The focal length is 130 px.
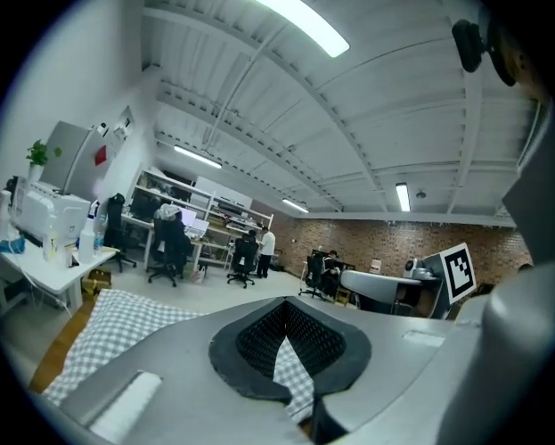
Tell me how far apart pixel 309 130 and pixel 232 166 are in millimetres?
2578

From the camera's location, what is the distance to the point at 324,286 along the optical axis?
3.27 meters

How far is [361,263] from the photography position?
3.38 m

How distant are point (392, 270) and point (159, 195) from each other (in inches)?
237.07

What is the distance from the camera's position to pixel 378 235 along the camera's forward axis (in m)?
3.26

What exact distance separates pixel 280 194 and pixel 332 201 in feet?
5.89

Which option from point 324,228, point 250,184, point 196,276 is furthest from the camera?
point 324,228

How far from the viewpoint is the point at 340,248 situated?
13.183 ft

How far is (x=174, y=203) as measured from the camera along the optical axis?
9.526 feet

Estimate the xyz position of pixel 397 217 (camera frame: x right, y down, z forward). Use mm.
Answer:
(3245, -165, 2922)

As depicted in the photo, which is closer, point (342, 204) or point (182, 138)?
point (182, 138)

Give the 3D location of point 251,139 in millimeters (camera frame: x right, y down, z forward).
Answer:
(-500, -1605, 2358)

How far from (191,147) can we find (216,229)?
2.33 metres

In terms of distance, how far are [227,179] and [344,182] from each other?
3364 millimetres

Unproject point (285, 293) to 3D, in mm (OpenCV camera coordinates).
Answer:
(184, 1654, 2892)

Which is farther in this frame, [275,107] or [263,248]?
[263,248]

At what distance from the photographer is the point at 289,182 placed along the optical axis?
381.5cm

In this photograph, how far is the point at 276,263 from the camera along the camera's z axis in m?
5.81

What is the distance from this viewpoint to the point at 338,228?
428.8 cm

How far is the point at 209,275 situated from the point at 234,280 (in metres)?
0.57

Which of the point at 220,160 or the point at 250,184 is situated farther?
the point at 250,184

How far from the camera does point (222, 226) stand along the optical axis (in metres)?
3.50

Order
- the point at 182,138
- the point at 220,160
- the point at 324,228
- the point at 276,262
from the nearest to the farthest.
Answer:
the point at 182,138, the point at 220,160, the point at 324,228, the point at 276,262
